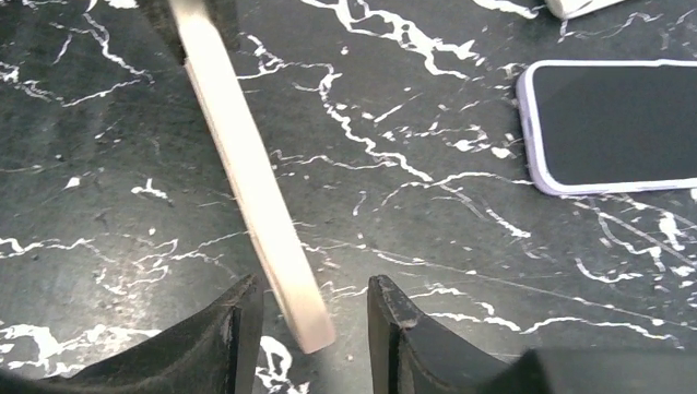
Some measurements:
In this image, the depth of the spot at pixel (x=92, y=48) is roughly 9 in.
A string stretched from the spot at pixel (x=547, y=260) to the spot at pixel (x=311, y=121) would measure 6 in.
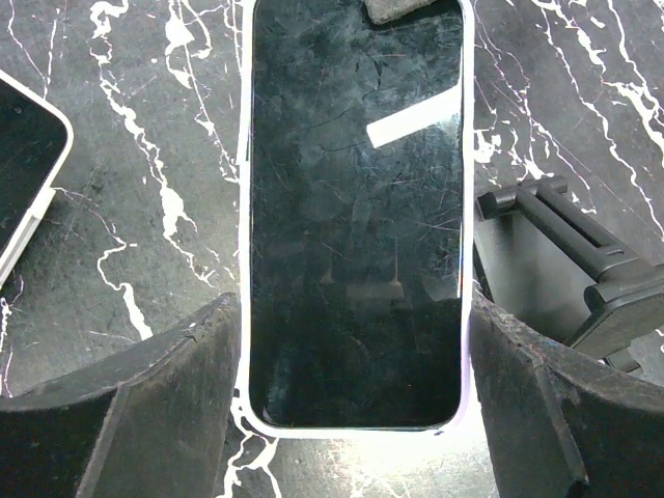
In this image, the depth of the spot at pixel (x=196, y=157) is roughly 10 in.
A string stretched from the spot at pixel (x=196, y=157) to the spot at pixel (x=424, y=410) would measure 8 in.
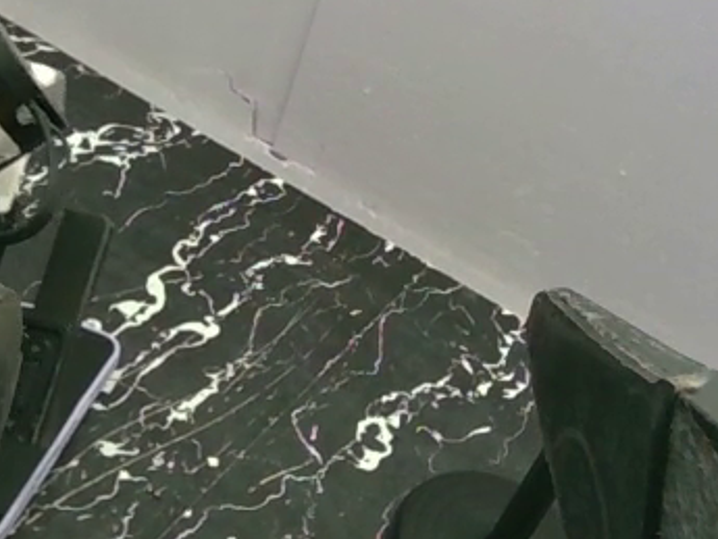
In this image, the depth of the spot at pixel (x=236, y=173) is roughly 28 in.
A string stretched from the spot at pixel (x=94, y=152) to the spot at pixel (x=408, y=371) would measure 12 in.
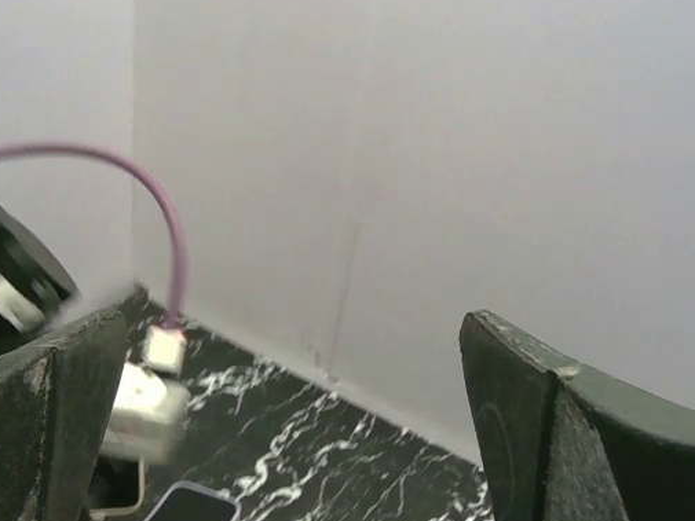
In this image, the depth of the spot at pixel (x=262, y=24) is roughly 29 in.
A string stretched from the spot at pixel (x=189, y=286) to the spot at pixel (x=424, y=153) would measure 17 in.
